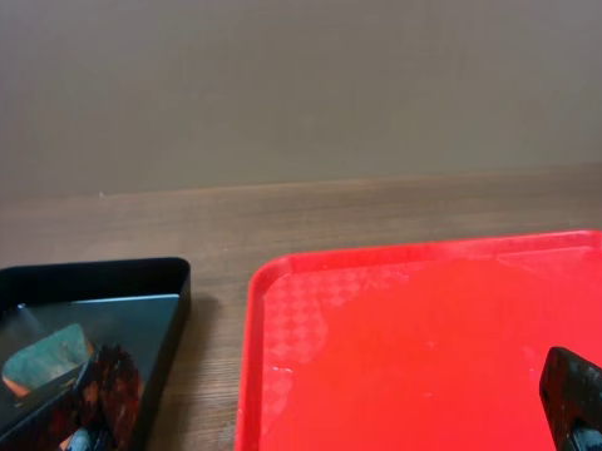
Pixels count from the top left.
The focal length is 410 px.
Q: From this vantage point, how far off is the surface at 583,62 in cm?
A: Approximately 54.9 centimetres
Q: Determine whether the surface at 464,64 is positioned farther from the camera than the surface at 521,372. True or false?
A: True
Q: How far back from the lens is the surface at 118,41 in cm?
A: Approximately 51.2 centimetres
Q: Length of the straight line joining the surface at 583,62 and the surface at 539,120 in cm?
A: Approximately 9.7 centimetres
